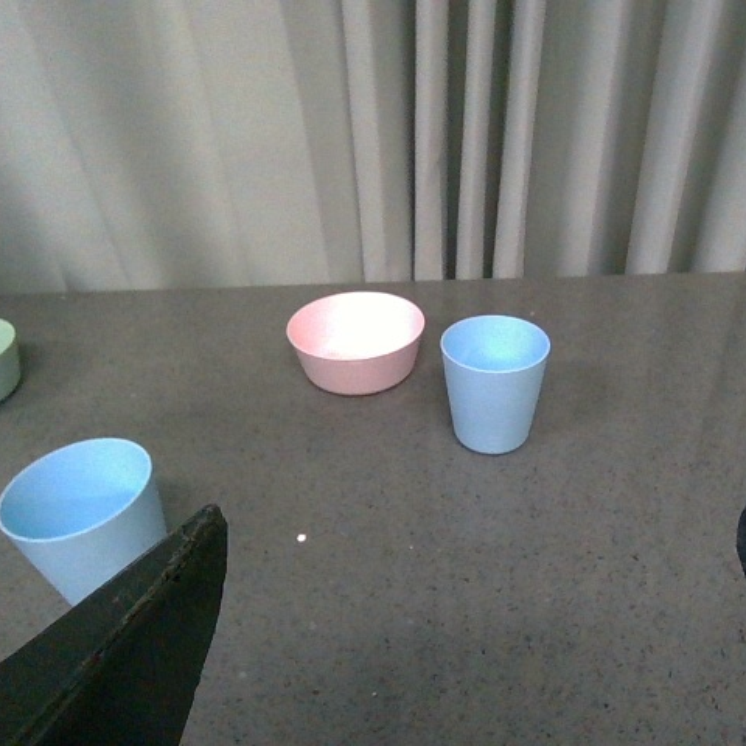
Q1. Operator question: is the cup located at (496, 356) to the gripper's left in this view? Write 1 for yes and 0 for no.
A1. 0

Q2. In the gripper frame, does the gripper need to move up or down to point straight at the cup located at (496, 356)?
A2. Shift down.

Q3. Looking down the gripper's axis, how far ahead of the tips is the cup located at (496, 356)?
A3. The cup located at (496, 356) is 339 millimeters ahead.

